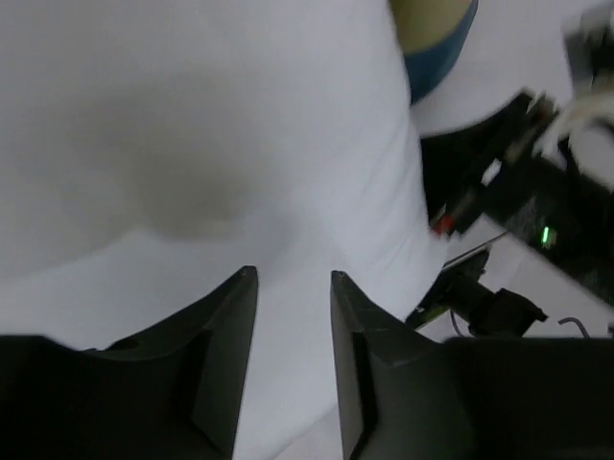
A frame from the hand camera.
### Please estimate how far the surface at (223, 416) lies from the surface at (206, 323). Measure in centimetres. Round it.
approx. 3 cm

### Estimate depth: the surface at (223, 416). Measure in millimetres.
approx. 95 mm

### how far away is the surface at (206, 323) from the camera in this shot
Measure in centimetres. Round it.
approx. 9 cm

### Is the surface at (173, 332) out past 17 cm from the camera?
no

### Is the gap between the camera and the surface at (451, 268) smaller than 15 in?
no

